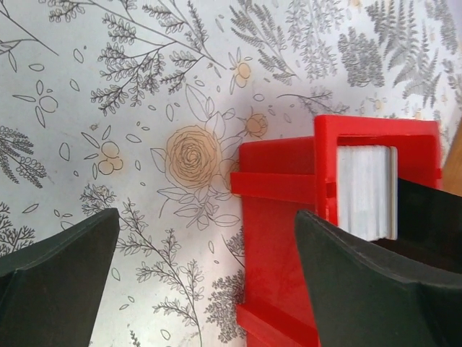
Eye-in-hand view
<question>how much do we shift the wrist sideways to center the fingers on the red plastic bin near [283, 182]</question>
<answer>From here, 0.040 metres right.</answer>
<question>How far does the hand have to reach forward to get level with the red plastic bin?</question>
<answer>Something like 0.023 metres.</answer>
